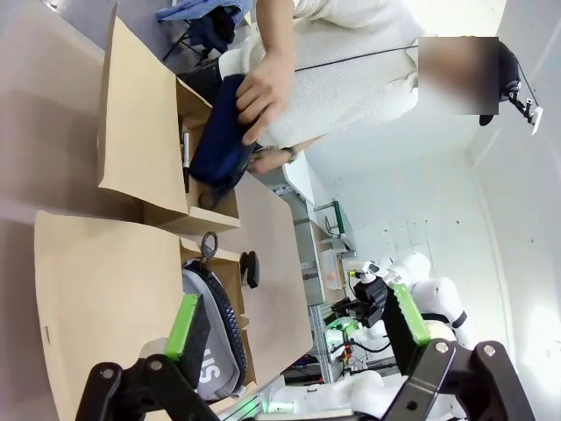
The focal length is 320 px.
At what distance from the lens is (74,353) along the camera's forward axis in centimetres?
21.6

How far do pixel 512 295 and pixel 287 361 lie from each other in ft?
9.949

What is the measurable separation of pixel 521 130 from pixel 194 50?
2899mm

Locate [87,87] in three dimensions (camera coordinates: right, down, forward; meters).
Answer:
(-0.285, -0.188, 0.381)

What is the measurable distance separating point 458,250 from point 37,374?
3.849 meters

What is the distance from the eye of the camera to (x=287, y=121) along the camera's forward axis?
2.898 ft

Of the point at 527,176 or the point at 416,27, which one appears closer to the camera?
the point at 416,27

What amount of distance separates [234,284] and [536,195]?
2701 millimetres

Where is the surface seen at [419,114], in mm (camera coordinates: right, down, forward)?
(1432, -1037, 2951)

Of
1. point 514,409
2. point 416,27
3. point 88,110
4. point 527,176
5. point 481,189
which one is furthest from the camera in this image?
point 481,189

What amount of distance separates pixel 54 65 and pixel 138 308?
342mm

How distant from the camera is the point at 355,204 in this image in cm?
392.8

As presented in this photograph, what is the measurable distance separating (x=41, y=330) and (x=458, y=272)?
12.468 ft

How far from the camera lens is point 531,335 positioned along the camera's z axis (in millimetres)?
2187

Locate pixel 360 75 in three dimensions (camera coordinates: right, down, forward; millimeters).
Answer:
(211, -366, 764)

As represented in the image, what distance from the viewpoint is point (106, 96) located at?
27.6 centimetres

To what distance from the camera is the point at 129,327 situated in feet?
0.928

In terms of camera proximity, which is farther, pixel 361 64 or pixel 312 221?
pixel 312 221

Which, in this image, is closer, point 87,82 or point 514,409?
point 514,409

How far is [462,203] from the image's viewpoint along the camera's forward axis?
3436 millimetres

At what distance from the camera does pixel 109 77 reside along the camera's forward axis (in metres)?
0.279

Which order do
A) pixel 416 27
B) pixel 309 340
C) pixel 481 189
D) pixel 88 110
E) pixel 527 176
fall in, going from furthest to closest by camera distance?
pixel 481 189 → pixel 527 176 → pixel 309 340 → pixel 416 27 → pixel 88 110

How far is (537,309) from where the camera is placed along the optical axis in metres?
2.096
